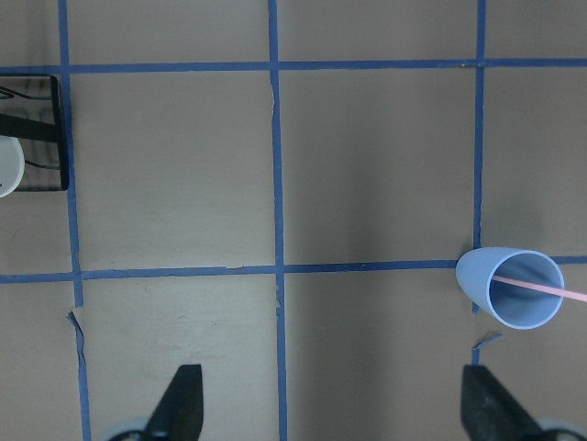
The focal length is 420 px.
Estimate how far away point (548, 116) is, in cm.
51.0
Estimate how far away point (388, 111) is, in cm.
50.4
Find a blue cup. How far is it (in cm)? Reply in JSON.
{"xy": [523, 308], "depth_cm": 45.5}
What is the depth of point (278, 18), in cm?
49.1
